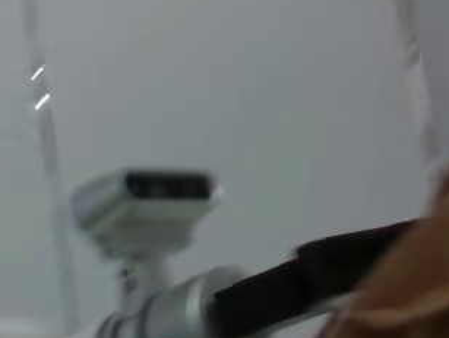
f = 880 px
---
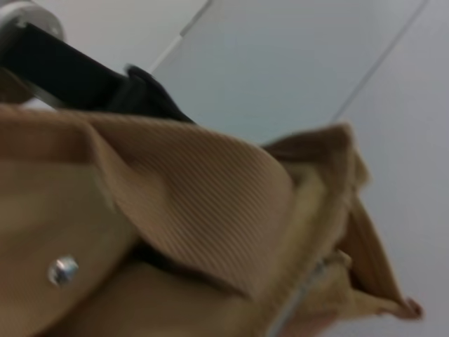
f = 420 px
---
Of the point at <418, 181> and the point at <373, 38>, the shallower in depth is the point at <418, 181>.
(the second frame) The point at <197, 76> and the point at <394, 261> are 46.1 centimeters apart.
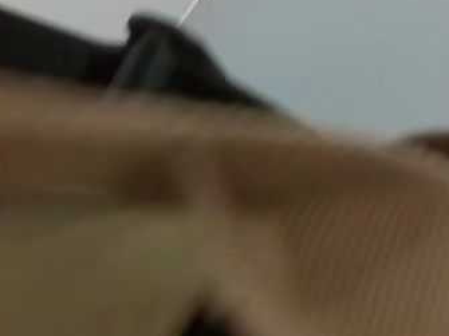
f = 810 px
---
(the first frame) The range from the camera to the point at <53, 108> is 82.3 centimeters.
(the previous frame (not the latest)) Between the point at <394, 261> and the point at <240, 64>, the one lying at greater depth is the point at <240, 64>.
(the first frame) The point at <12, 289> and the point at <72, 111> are 17.3 centimeters apart.
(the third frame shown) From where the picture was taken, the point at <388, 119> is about 66.4 centimeters away.
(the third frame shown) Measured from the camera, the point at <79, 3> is 77.6 centimeters away.
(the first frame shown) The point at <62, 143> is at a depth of 82.3 centimeters.
